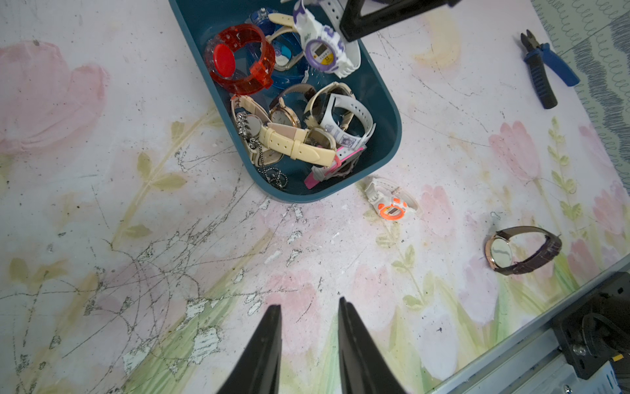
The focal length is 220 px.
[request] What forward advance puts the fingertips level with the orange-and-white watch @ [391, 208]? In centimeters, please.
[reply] About 15.5 centimeters, forward only.
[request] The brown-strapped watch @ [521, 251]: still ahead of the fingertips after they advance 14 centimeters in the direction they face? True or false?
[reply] true
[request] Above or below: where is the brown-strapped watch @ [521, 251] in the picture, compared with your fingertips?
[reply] In the picture, the brown-strapped watch @ [521, 251] is above the fingertips.
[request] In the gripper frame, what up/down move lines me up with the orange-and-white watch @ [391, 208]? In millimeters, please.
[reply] For the arm to point straight at the orange-and-white watch @ [391, 208], its up/down shift in the gripper's own frame is 41 millimeters down.
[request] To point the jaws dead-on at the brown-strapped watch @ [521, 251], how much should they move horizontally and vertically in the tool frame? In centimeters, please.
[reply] To center the brown-strapped watch @ [521, 251] on the tool axis, the gripper moves 30.6 centimeters right and 12.7 centimeters down.
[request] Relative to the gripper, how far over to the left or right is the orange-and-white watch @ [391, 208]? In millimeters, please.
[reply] Roughly 93 millimeters right for the orange-and-white watch @ [391, 208].
